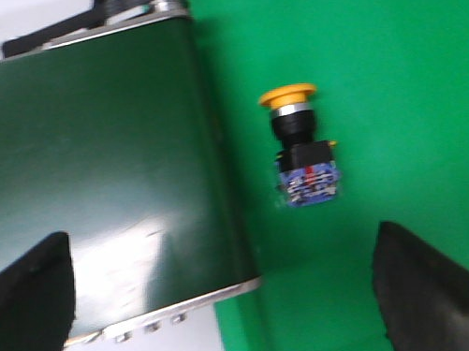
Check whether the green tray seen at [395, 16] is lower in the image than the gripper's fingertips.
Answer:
No.
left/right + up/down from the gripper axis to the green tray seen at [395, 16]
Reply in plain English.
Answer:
The sideways and vertical offset from the gripper's axis to the green tray seen at [395, 16] is 12.3 cm right and 3.4 cm up.
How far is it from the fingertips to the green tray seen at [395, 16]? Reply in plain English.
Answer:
Distance from the claw tips to the green tray seen at [395, 16] is estimated at 28.2 cm.
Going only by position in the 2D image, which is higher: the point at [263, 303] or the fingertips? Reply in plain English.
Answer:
In the 2D image, the fingertips appear higher than the point at [263, 303].
